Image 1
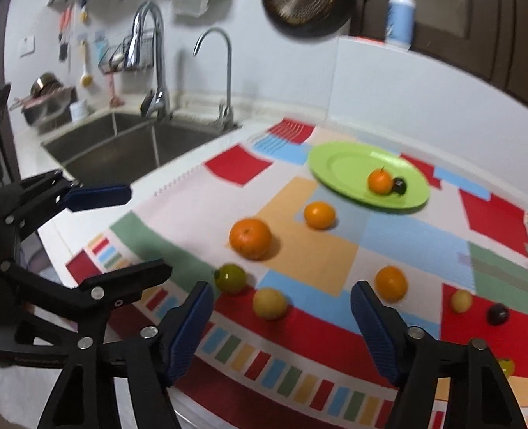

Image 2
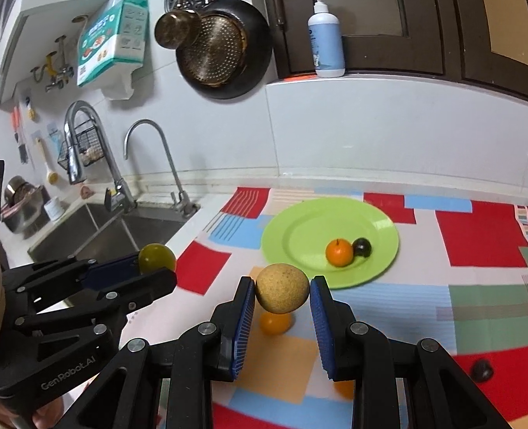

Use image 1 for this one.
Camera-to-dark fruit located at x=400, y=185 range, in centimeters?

roughly 32.5 centimeters

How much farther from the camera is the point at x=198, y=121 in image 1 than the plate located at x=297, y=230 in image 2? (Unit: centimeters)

21.6 centimeters

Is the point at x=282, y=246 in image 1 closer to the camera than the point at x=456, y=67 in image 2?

yes

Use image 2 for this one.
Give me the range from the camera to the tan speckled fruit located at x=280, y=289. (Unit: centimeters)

roughly 11.2 centimeters

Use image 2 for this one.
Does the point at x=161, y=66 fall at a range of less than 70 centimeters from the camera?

yes

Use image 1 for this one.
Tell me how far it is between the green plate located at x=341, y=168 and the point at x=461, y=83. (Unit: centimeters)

roughly 33.3 centimeters

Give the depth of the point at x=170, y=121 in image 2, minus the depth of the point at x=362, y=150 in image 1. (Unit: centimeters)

12.5 centimeters

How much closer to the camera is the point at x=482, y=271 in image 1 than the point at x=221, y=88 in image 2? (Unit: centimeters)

21.8 centimeters

